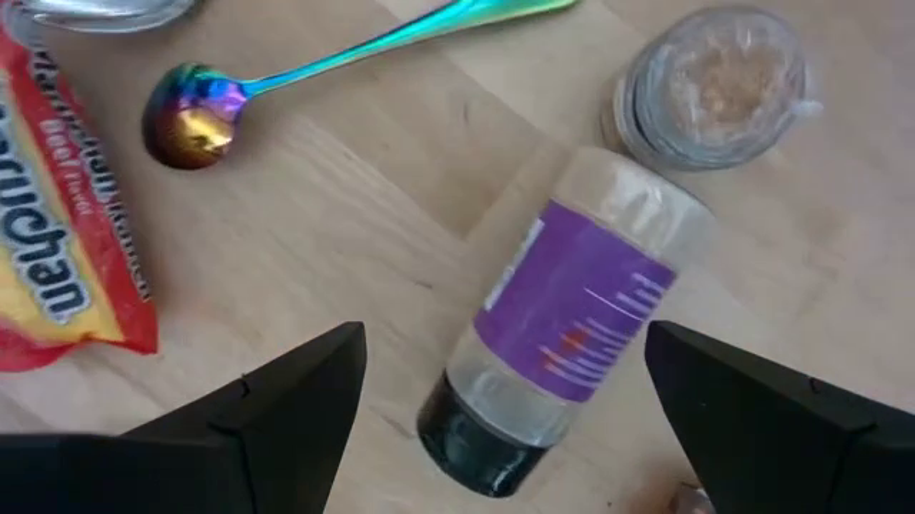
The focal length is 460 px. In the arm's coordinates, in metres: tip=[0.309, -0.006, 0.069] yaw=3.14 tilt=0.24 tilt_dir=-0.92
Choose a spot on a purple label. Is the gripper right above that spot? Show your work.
Purple label: pixel (574, 300)
Going straight down, the gripper lands at: (510, 301)
Offset right in the image ≈ 0.019 m
Offset up in the image ≈ 0.003 m
Image right, in the arm's axes = (cos(yaw), sin(yaw)) = (cos(3.14), sin(3.14)) = (-1.000, 0.002)
Image up, in the arm's axes = (-sin(yaw), cos(yaw)) = (-0.002, -1.000)
Move = offset right · image right + offset up · image up = 0.019 · (-1.000, 0.002) + 0.003 · (-0.002, -1.000) = (-0.019, -0.003) m
Target = tip + move = (0.309, -0.006) + (-0.019, -0.003) = (0.290, -0.009) m
Length of the move = √((-0.019)² + (-0.003)²) = 0.019 m
Lined up (within 0.02 m)? 0.019 < 0.02, so yes
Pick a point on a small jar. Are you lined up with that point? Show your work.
Small jar: pixel (706, 104)
Going straight down, the gripper lands at: (510, 301)
Offset right in the image ≈ 0.046 m
Offset up in the image ≈ 0.054 m
Image right, in the arm's axes = (cos(yaw), sin(yaw)) = (cos(3.14), sin(3.14)) = (-1.000, 0.002)
Image up, in the arm's axes = (-sin(yaw), cos(yaw)) = (-0.002, -1.000)
Move = offset right · image right + offset up · image up = 0.046 · (-1.000, 0.002) + 0.054 · (-0.002, -1.000) = (-0.046, -0.054) m
Target = tip + move = (0.309, -0.006) + (-0.046, -0.054) = (0.263, -0.060) m
Length of the move = √((-0.046)² + (-0.054)²) = 0.071 m
Lined up (within 0.02 m)? 0.071 ≥ 0.02, so no
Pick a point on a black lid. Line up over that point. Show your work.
Black lid: pixel (488, 461)
Going straight down, the gripper lands at: (510, 301)
Offset right in the image ≈ -0.005 m
Offset up in the image ≈ -0.051 m
Image right, in the arm's axes = (cos(yaw), sin(yaw)) = (cos(3.14), sin(3.14)) = (-1.000, 0.002)
Image up, in the arm's axes = (-sin(yaw), cos(yaw)) = (-0.002, -1.000)
Move = offset right · image right + offset up · image up = -0.005 · (-1.000, 0.002) + (-0.051) · (-0.002, -1.000) = (0.005, 0.051) m
Target = tip + move = (0.309, -0.006) + (0.005, 0.051) = (0.314, 0.045) m
Length of the move = √(0.005² + 0.051²) = 0.051 m
Lined up before moving (within 0.02 m)? 0.051 ≥ 0.02, so no
